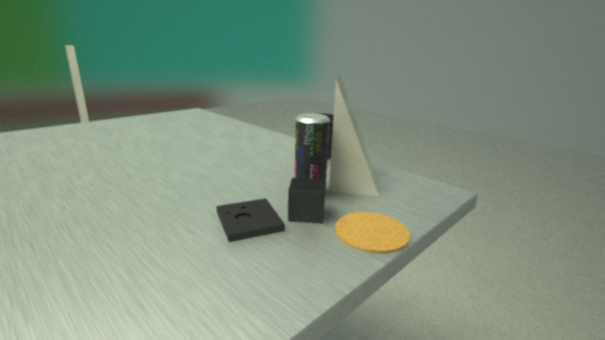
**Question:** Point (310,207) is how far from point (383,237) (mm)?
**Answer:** 106

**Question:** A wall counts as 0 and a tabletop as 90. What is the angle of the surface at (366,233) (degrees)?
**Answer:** 90

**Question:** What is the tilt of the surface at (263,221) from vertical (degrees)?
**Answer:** 90

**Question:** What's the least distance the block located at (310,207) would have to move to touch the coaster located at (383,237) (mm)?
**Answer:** 18

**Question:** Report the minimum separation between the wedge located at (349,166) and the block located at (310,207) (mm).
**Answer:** 66

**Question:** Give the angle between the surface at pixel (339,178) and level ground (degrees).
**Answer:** 90

